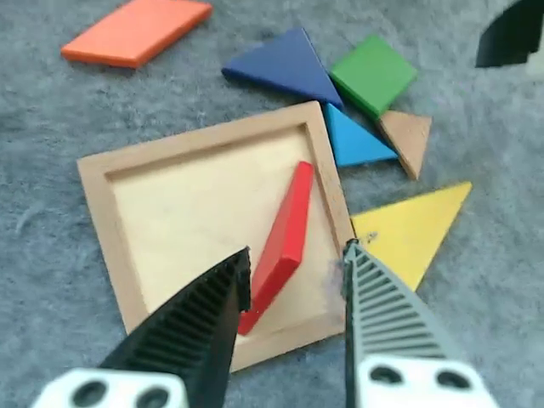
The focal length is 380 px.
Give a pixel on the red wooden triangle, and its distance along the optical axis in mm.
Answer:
(285, 238), 155 mm

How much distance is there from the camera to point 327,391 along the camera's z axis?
7.94 inches

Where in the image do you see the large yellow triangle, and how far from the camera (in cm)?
[412,229], 20.2 cm

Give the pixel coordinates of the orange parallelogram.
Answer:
[137, 30]

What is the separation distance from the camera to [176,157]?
0.608 feet

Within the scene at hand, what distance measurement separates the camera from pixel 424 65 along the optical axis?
21.7 centimetres

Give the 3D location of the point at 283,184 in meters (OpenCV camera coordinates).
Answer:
(0.006, -0.010, 0.198)

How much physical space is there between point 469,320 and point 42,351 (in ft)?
0.726

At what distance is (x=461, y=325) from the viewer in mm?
215

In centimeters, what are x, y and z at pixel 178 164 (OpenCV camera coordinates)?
(-4.6, -2.0, 18.8)

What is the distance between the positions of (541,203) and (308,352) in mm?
161

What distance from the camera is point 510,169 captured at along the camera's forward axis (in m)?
0.223

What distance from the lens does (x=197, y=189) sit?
19.2 cm

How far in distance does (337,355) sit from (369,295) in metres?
0.116

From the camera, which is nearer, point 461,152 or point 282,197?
point 282,197

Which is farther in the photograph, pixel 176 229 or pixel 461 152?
pixel 461 152

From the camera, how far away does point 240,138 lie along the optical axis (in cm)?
19.0

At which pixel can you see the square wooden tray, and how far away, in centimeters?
(99, 204), 17.9 centimeters

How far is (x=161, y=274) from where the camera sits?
0.615 ft

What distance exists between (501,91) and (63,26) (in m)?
0.238

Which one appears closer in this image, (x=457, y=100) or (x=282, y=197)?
(x=282, y=197)
